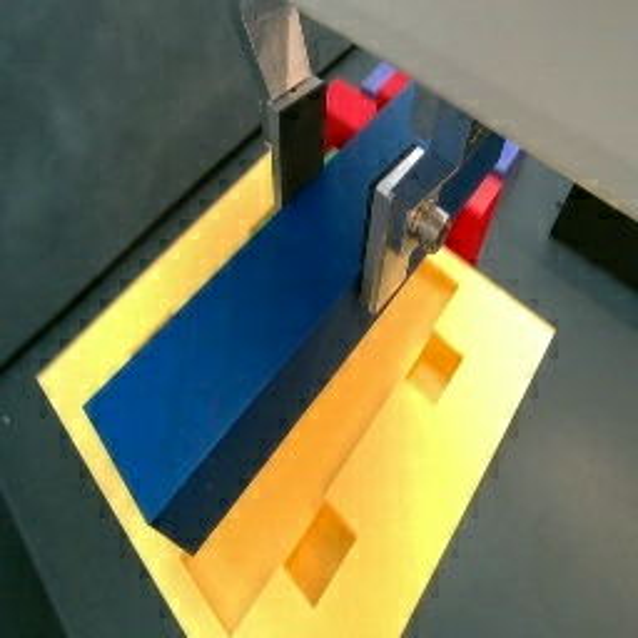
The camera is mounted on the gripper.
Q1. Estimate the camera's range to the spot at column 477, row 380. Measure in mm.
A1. Maybe 227 millimetres.

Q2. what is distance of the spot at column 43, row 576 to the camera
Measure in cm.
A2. 24.6 centimetres from the camera.

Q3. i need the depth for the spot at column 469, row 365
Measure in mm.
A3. It's roughly 232 millimetres from the lens.

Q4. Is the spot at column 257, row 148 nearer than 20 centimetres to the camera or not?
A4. no

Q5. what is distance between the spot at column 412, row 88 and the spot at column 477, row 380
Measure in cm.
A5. ~12.8 centimetres

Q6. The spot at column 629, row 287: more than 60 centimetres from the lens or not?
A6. no

